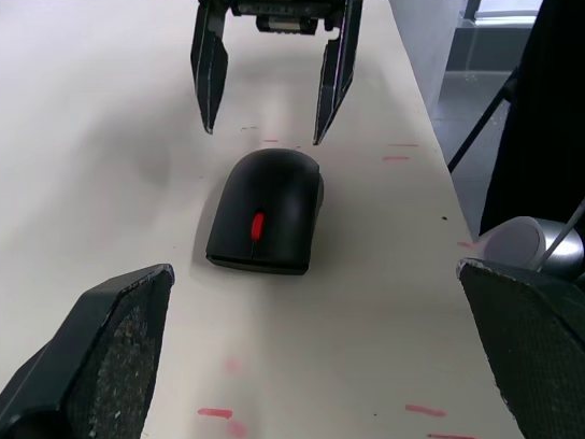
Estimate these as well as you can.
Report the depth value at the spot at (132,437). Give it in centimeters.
7 cm.
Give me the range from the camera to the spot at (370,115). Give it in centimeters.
38 cm.
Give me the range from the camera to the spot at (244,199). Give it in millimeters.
247 mm.
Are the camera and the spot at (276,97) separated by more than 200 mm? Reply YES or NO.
YES.
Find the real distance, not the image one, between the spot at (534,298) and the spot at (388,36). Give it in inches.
20 in.
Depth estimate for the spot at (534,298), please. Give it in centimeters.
7 cm.
